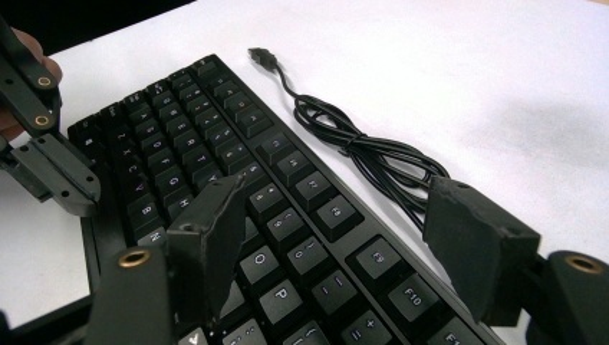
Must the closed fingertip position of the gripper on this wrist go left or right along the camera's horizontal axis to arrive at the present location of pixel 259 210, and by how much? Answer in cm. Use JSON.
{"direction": "left", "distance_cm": 3.0}

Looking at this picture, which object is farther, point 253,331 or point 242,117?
point 242,117

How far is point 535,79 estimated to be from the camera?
0.21 meters

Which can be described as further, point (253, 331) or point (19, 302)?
point (19, 302)

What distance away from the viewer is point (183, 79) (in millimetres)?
242

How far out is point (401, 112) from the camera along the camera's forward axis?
20.9 cm

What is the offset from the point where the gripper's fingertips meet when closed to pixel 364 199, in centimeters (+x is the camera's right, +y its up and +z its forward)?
(2.4, -0.8, 5.8)

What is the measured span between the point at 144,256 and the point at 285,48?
26.0 cm

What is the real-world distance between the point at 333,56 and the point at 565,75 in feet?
0.54

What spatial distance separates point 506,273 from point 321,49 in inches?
9.77

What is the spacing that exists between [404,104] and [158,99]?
17.7 centimetres

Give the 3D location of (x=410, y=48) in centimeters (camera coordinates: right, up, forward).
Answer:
(8.7, 10.2, 25.6)

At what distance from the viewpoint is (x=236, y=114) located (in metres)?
0.20

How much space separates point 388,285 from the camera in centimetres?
12.2

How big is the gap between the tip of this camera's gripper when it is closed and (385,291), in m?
0.05

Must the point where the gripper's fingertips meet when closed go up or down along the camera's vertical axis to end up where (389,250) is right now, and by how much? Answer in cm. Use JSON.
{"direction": "down", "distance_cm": 2.5}

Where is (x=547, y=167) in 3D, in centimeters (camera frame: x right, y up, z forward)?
(12.9, 0.3, 16.5)

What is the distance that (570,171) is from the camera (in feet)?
0.53

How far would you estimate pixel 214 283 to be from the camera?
0.07m

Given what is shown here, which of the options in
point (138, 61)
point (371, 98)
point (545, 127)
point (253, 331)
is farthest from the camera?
point (138, 61)

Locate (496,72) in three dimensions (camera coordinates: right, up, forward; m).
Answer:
(0.136, 0.071, 0.220)

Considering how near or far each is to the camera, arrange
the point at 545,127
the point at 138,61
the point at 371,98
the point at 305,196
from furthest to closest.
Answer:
the point at 138,61 → the point at 371,98 → the point at 545,127 → the point at 305,196

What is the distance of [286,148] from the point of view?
0.570 feet

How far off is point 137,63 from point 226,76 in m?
0.14

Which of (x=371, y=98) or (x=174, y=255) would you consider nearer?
(x=174, y=255)

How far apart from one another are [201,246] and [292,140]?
12.1 cm

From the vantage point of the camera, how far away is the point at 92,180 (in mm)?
152
